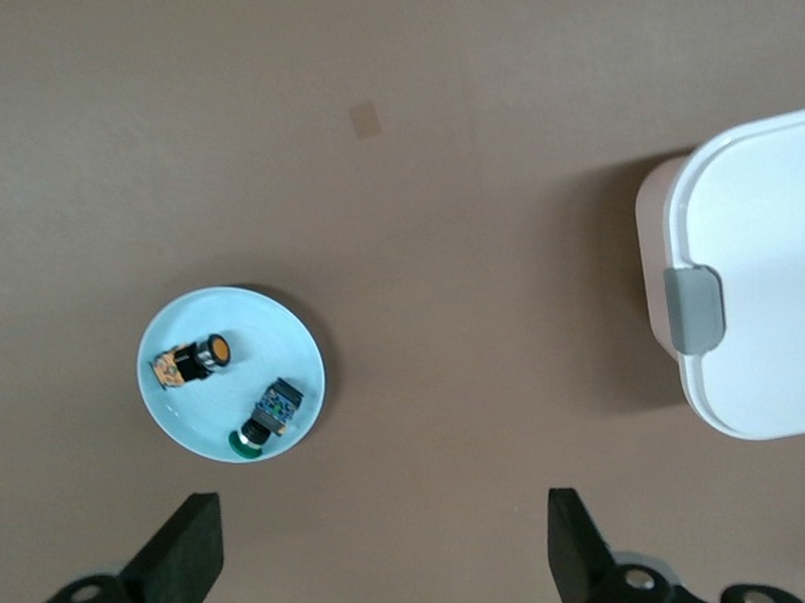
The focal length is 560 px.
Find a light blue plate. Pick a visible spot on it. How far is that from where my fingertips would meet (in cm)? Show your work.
Where the fingertips would meet: at (388, 499), depth ≈ 16.4 cm
Light blue plate: at (200, 412), depth ≈ 57.5 cm
Forward = object depth − fingertip depth = 57.5 − 16.4 = 41.1 cm
Right of the fingertips ≈ -22.1 cm
Down from the fingertips ≈ 6.5 cm
Straight-line distance = √(forward² + right² + down²) = √(41.1² + (-22.1)² + 6.5²) = 47.1 cm
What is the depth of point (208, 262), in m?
0.542
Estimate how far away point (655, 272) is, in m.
0.460
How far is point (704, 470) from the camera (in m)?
0.591
